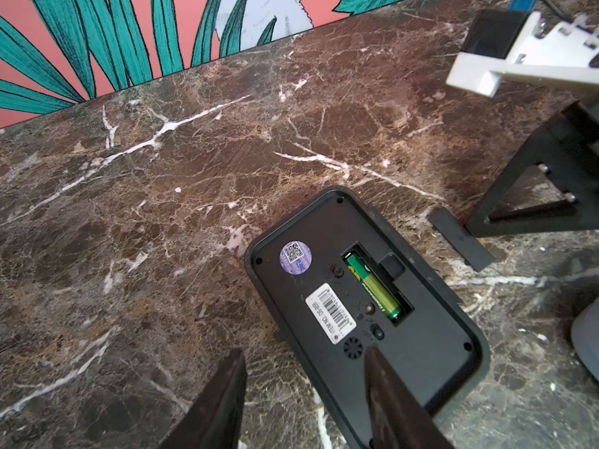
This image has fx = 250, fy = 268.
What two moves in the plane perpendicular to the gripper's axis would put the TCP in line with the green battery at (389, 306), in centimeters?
You'd move 5.9 centimeters to the right and 3.8 centimeters down.
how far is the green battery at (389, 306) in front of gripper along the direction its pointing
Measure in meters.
Approx. 0.064 meters.
